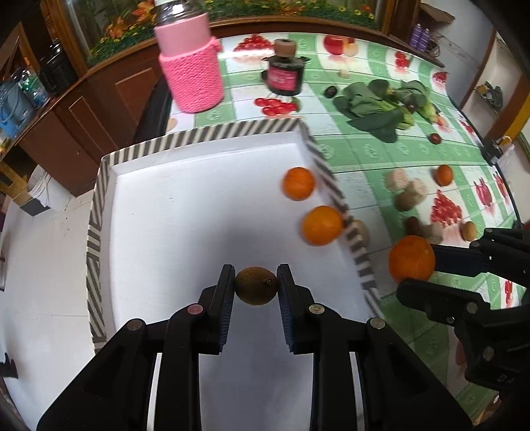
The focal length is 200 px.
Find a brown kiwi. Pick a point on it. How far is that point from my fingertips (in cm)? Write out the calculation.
Where the fingertips would meet: pixel (255, 270), depth ~ 13.1 cm
Brown kiwi: pixel (256, 290), depth ~ 10.6 cm
Ahead = object depth - fingertip depth = 10.6 - 13.1 = -2.5 cm
Right of the fingertips ~ 0.1 cm
Down from the fingertips ~ 0.5 cm
Distance = sqrt(ahead**2 + right**2 + down**2) = sqrt((-2.5)**2 + 0.1**2 + 0.5**2) = 2.6 cm
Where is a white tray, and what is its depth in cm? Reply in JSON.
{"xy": [185, 212], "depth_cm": 18.5}
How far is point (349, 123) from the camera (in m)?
0.25
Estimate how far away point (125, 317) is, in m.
0.14
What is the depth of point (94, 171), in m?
1.01
